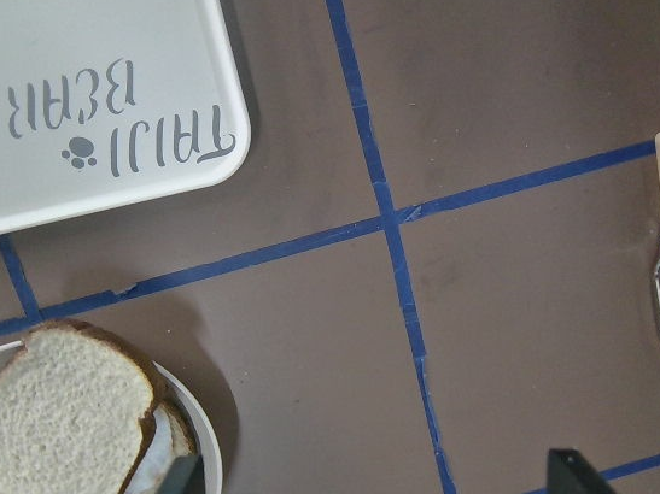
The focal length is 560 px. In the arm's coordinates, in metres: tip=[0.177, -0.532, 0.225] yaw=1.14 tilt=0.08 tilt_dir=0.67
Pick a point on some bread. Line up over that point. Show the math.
Bread: at (64, 431)
Spot straight below the gripper: (324, 298)
Error right in the image ≈ -0.166 m
Error up in the image ≈ -0.070 m
Image right, in the arm's axes = (cos(yaw), sin(yaw)) = (cos(1.14), sin(1.14)) = (0.418, 0.909)
Image up, in the arm's axes = (-sin(yaw), cos(yaw)) = (-0.909, 0.418)
Move = error right × image right + error up × image up = -0.166 × (0.418, 0.909) + (-0.070) × (-0.909, 0.418) = (-0.006, -0.180) m
New position = tip + move = (0.177, -0.532) + (-0.006, -0.180) = (0.171, -0.712) m
Distance to move = √((-0.006)² + (-0.180)²) = 0.180 m
Lined up before moving (within 0.02 m)? 0.180 ≥ 0.02, so no
